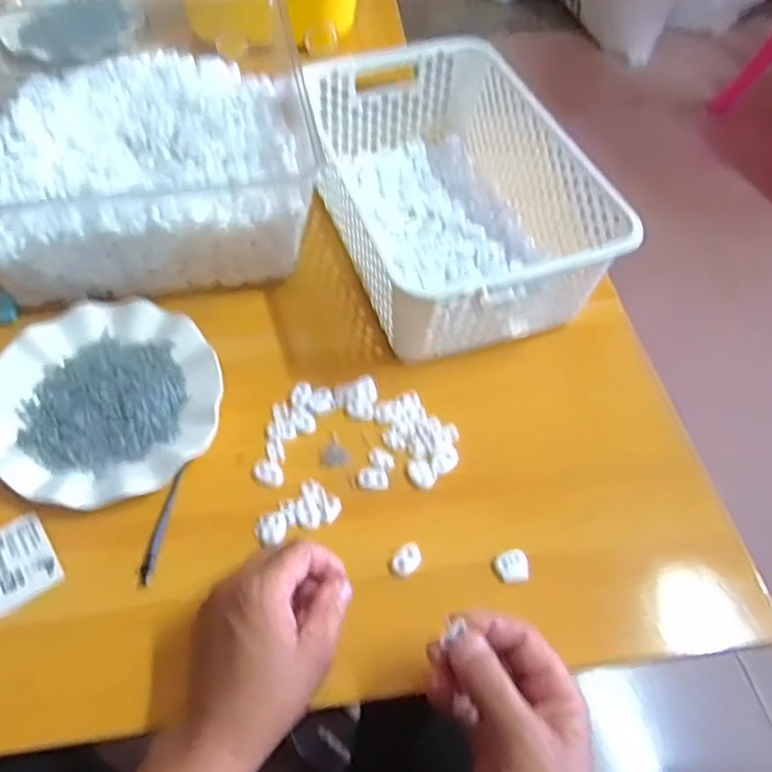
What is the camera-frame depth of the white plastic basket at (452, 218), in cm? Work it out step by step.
Edges: (399, 46), (532, 335)
Physical size across the line of sight: about 29.6 cm
Size in the image = sqrt((532 - 399)^2 + (335 - 46)^2) = 318 px
Focal length: about 690 px
Distance from the camera = focal length * physical size / size in the image = 690 * 29.6 / 318 = 64.2 cm
